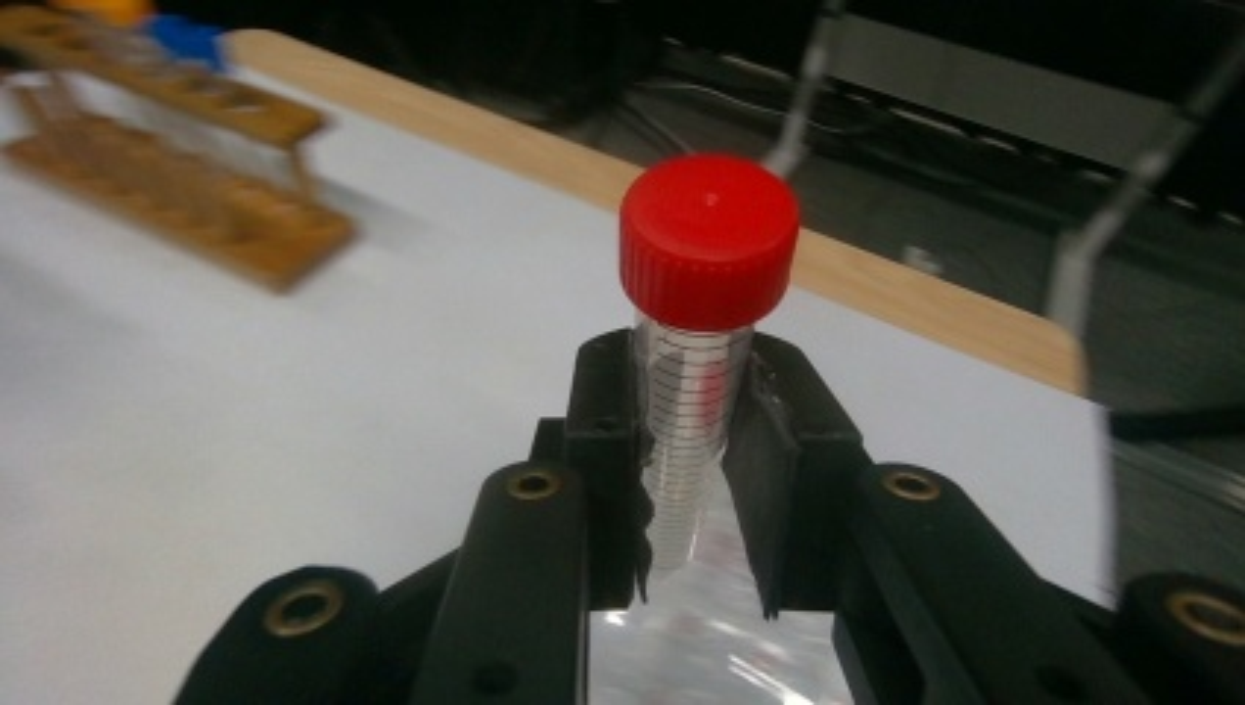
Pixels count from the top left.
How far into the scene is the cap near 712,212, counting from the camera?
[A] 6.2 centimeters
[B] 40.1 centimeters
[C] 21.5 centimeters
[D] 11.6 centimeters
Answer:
A
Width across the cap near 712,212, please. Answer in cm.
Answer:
1.7 centimeters.
